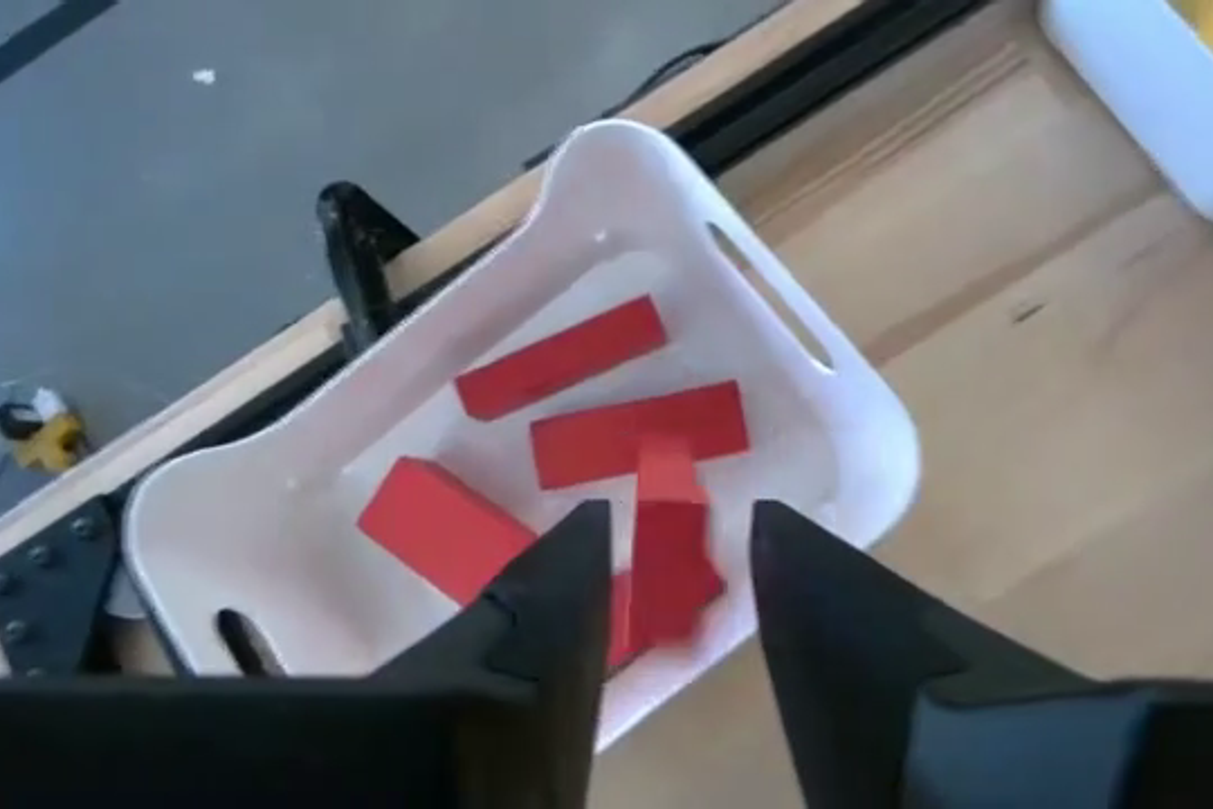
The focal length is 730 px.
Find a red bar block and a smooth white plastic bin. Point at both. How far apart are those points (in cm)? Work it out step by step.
Red bar block: pixel (623, 333), depth ≈ 27.4 cm
Smooth white plastic bin: pixel (248, 547), depth ≈ 24.4 cm
Gap in the image plane ≈ 14.7 cm
Depth gap = 27.4 − 24.4 = 3.0 cm
Total distance = √(gap in the image plane² + depth gap²) = √(14.7² + 3.0²) = 15.0 cm
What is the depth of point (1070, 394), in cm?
25.6
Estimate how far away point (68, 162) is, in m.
1.36
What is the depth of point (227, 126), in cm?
132.2
